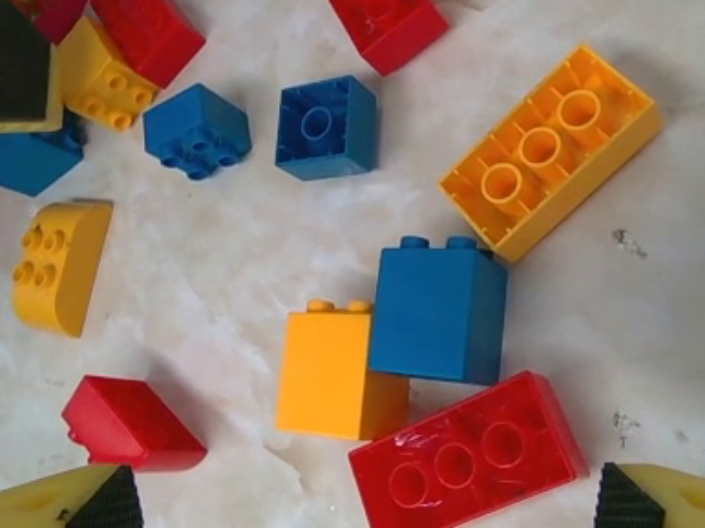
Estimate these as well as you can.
At what distance from the camera does the red brick at (466, 461) appear (cm)? Roughly is fine. Answer in a sentence.
=> The estimated depth of the red brick at (466, 461) from the camera is 21 cm.
which is deeper point (484, 349) or point (229, 384)
Answer in a sentence.
=> Of point (484, 349) and point (229, 384), the one farther from the camera is point (229, 384).
Next: point (578, 318) or point (280, 172), which is closer to the camera? Answer in a sentence.
=> Comparing how far point (578, 318) and point (280, 172) are from the camera, the nearer is point (578, 318).
From the camera, how far is point (534, 485) (cm)? Roughly is fine. Answer in a sentence.
=> The distance between the lens and point (534, 485) is 20 cm.
How far is point (552, 441) from where the picture was taken (cm)? Roughly is fine. Answer in a sentence.
=> Point (552, 441) appears at a camera distance of 20 cm.
